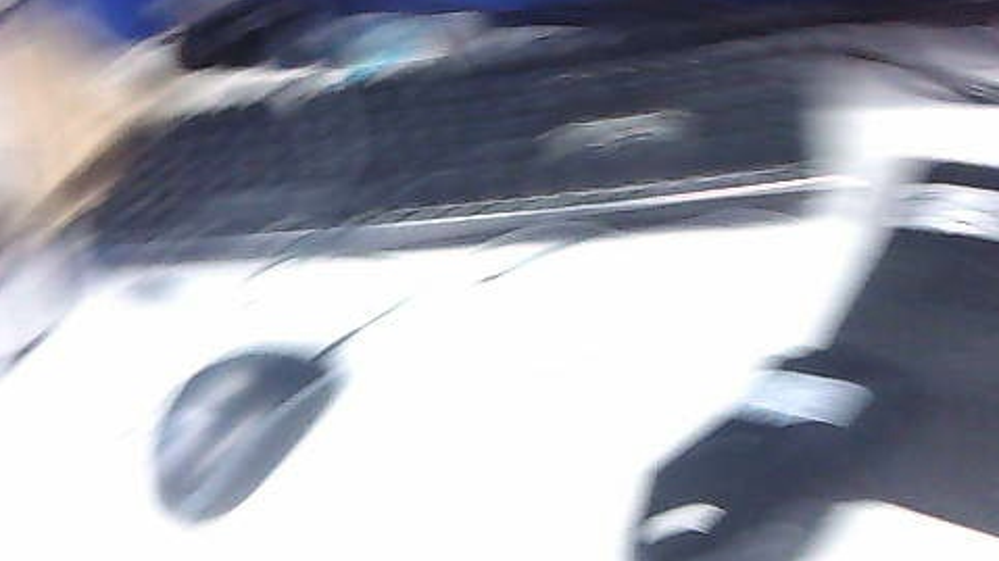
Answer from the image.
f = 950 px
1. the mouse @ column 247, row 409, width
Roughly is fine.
0.05 m
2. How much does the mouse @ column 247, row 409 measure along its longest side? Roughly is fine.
0.08 m
